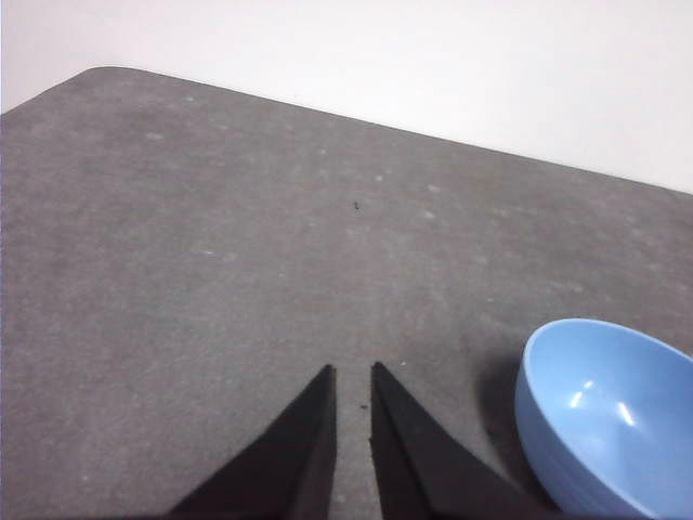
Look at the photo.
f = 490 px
How far forward is the blue bowl at 612,416, measured from the fingertips along where the gripper points? In centimeters, please.
13.8 centimetres
Find the left/right offset of the blue bowl at 612,416 relative to the tips of the gripper. In centimeters, please.
15.2 centimetres to the right
